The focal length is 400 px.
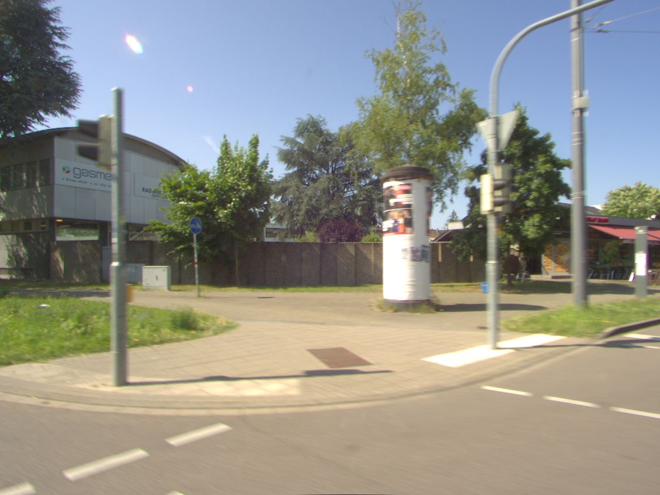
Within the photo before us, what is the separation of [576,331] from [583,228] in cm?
316

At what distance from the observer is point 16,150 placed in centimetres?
2308

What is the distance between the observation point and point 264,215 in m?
20.6

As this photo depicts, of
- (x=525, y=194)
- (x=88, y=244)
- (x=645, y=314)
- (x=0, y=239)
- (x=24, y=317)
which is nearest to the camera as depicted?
(x=24, y=317)

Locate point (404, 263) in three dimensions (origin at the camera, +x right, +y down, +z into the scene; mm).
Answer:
(2237, 464, 12008)

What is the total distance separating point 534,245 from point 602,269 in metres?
13.1

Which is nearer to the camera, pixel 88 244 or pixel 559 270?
pixel 88 244

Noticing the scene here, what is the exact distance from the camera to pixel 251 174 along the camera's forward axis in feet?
66.2

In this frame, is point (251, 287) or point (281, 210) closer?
point (251, 287)

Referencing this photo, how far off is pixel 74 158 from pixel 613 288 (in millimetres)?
32430

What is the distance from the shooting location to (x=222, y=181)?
19459 mm

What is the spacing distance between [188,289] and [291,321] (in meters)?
9.87

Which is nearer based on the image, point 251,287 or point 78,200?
point 251,287

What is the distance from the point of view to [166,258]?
78.0ft

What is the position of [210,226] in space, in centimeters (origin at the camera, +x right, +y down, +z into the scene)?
(-568, -95, 1969)

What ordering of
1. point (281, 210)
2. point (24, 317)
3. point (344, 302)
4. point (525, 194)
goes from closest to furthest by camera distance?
point (24, 317)
point (344, 302)
point (525, 194)
point (281, 210)

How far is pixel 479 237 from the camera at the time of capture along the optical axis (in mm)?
19136

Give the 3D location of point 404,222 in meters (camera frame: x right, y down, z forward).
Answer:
(2.23, -0.71, 12.03)

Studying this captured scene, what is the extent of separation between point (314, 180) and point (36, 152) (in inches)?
1282

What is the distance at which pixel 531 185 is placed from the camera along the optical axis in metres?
17.8

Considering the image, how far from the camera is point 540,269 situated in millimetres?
30767

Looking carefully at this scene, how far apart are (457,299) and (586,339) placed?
25.2 ft

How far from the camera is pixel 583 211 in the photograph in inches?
396
